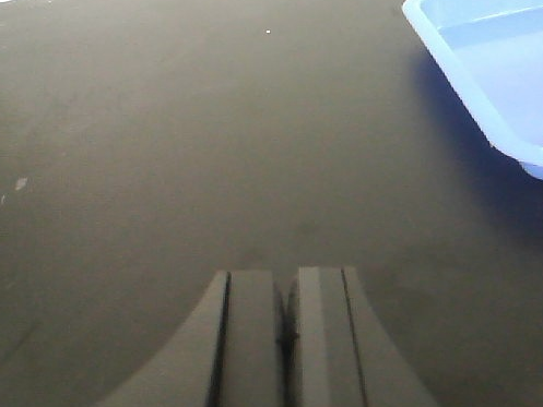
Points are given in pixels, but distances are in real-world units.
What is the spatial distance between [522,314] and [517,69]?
0.706ft

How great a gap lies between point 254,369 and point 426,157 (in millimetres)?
270

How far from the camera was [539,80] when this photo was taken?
0.36 m

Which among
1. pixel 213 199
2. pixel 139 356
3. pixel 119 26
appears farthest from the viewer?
pixel 119 26

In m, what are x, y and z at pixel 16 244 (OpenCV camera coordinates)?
(-0.160, 0.026, 0.349)

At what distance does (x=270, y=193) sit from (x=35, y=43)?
1.450 ft

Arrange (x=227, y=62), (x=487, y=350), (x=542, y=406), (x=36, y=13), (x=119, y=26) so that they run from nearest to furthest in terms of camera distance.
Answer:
(x=542, y=406) < (x=487, y=350) < (x=227, y=62) < (x=119, y=26) < (x=36, y=13)

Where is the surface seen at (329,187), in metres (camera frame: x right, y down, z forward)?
(0.036, -0.010, 0.329)

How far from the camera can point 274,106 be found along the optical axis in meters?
0.41

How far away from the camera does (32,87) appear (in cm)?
53.5

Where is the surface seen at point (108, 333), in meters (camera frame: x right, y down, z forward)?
(-0.081, 0.065, 0.280)

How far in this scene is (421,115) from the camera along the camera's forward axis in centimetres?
36.5

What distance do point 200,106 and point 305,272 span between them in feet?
1.15

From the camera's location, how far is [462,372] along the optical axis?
225 mm

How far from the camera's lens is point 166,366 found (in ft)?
0.27

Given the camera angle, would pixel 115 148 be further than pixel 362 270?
Yes

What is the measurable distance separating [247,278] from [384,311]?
162 millimetres

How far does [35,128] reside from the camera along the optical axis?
1.536 ft

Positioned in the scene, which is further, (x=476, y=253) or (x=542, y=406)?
(x=476, y=253)

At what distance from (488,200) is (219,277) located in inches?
8.85

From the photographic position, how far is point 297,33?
51.2 centimetres

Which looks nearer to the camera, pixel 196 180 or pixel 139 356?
pixel 139 356

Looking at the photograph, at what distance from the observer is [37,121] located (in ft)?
1.56
